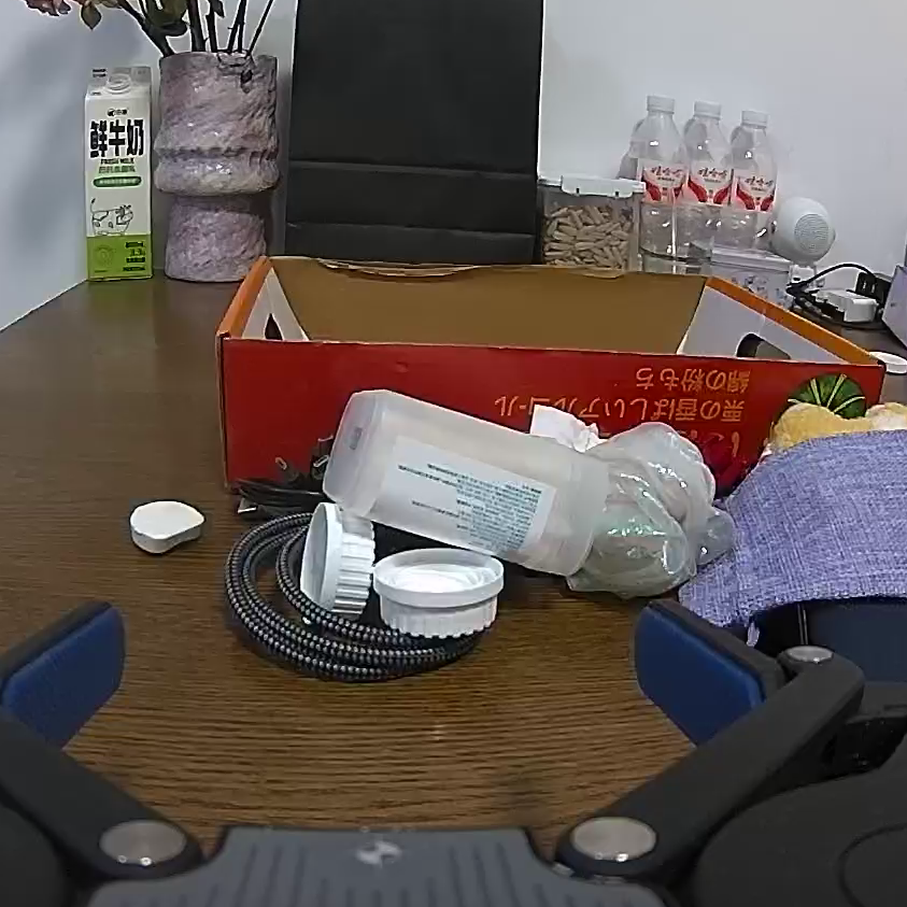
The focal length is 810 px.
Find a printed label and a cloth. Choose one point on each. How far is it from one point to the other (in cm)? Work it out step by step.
Printed label: at (450, 497), depth ≈ 24.9 cm
Cloth: at (868, 512), depth ≈ 24.2 cm
Difference across the image ≈ 14.9 cm
Depth difference = 24.9 - 24.2 = 0.7 cm
Distance = sqrt(difference across the image^2 + depth difference^2) = sqrt(14.9^2 + 0.7^2) = 14.9 cm
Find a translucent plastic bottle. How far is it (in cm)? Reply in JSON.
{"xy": [707, 186], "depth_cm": 85.2}
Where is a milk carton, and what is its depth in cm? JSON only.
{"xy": [115, 182], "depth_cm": 80.8}
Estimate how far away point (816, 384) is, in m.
0.355
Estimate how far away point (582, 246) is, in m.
0.819
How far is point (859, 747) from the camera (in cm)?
8.1
